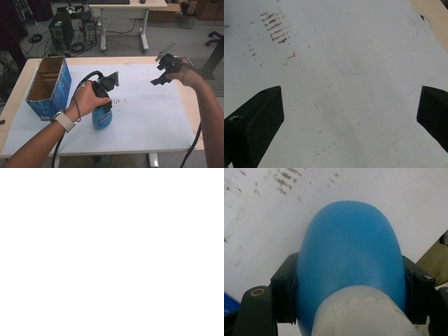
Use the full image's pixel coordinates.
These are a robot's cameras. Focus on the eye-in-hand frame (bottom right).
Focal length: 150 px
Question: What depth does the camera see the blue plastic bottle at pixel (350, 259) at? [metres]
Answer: I'd say 0.076 metres.

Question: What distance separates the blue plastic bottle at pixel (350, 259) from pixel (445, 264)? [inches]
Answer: The distance is about 15.9 inches.

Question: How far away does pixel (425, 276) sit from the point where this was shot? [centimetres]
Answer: 7.7 centimetres, roughly.

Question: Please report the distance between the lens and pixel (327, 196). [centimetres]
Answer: 22.2 centimetres.

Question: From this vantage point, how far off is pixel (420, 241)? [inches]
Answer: Approximately 9.6 inches.

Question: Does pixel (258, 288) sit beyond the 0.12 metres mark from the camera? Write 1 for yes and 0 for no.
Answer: 0

